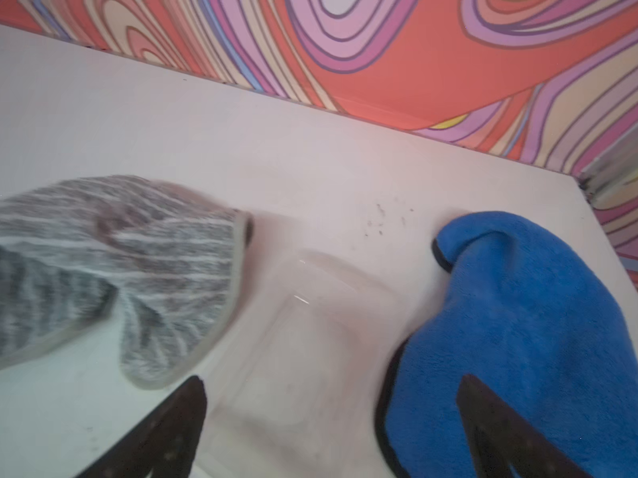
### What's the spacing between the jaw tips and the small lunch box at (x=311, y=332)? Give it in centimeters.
Something like 12.2 cm.

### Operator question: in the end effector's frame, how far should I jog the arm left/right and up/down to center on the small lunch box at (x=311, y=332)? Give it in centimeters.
The gripper should go 1.6 cm to the left and 7.1 cm down.

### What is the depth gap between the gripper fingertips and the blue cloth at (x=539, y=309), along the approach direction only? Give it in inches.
Close to 4.2 in.

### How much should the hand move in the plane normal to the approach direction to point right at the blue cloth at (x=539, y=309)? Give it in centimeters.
To center the blue cloth at (x=539, y=309) on the tool axis, the gripper moves 16.6 cm to the right and 5.4 cm down.

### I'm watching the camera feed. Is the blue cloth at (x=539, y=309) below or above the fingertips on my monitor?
In the 2D image, the blue cloth at (x=539, y=309) is above the fingertips.

